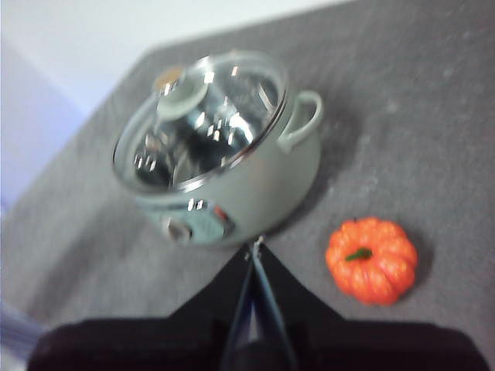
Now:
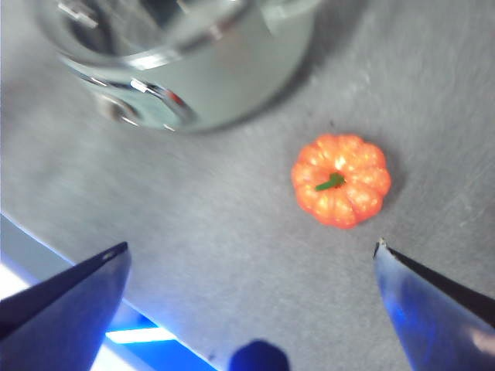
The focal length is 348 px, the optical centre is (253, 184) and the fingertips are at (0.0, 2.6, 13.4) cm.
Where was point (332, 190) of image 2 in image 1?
[363, 262]
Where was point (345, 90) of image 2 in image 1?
[359, 192]
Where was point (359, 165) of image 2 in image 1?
[381, 238]
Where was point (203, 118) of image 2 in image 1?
[242, 228]
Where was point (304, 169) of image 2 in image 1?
[334, 251]
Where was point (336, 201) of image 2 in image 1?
[369, 272]
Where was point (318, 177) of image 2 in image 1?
[347, 253]
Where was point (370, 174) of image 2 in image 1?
[393, 243]
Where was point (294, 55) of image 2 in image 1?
[311, 173]
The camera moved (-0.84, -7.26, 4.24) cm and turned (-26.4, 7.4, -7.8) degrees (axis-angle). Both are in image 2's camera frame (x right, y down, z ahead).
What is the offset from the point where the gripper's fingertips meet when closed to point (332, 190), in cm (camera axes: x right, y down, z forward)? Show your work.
Match in image 1: (363, 262)
Lens distortion: small
Corrected for the turn = (363, 262) rotated by (26.4, -7.4, 7.8) degrees = (314, 110)
Shift in y = 110 − 190 = -80 px
Pixels from centre = 110 − 184 = -74 px
Depth = (focal length × move down − pixels from centre × move ahead) ÷ shift = (348 × (-7.26) − (-74) × 4.24) ÷ (-80) = (-2526.48 − (-313.76)) ÷ (-80) = -2212.72 ÷ (-80) = 27.7 cm
Right of the camera = (x − centre x) × depth ÷ focal length = (332 − 253) × 27.7 ÷ 348 = 6.3 cm
Down from the camera = (y − centre y) × depth ÷ focal length = (190 − 184) × 27.7 ÷ 348 = 0.5 cm
Offset = (right, down, depth) − fingertips = (6.3, 0.5, 27.7) − (0.0, 2.6, 13.4) = (6.3, -2.1, 14.3) cm
Would the fingertips close on that exact spot? no
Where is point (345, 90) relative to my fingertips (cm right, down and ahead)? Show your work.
Match in image 1: (359, 192)
Lens distortion: small
Corrected for the turn = (359, 192) rotated by (26.4, -7.4, 7.8) degrees = (328, 37)
Shift in y = 37 − 90 = -53 px
Pixels from centre = 37 − 184 = -147 px
Depth = (focal length × move down − pixels from centre × move ahead) ÷ shift = (348 × (-7.26) − (-147) × 4.24) ÷ (-53) = (-2526.48 − (-623.28)) ÷ (-53) = -1903.2 ÷ (-53) = 35.9 cm
Right of the camera = (x − centre x) × depth ÷ focal length = (345 − 253) × 35.9 ÷ 348 = 9.5 cm
Down from the camera = (y − centre y) × depth ÷ focal length = (90 − 184) × 35.9 ÷ 348 = -9.7 cm
Offset = (right, down, depth) − fingertips = (9.5, -9.7, 35.9) − (0.0, 2.6, 13.4) = (9.5, -12.3, 22.5) cm
Would the fingertips close on that exact spot? no
